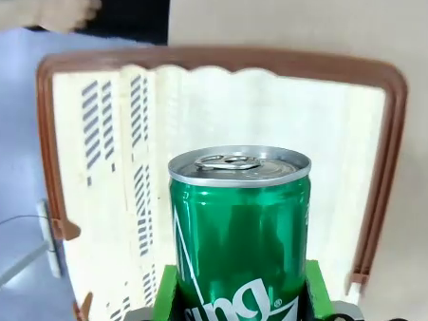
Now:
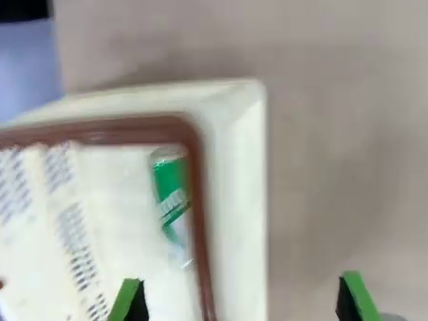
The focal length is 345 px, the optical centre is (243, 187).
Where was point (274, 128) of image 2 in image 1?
hidden
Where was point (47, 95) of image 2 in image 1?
hidden
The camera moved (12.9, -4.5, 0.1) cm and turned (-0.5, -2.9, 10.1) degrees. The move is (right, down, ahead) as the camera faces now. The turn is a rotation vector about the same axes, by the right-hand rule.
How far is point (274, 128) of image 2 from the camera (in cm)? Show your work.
In image 1: hidden, so can't triangulate
Estimated depth ≈ 35.7 cm
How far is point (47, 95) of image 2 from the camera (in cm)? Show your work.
In image 1: hidden, so can't triangulate
Estimated depth ≈ 134.4 cm
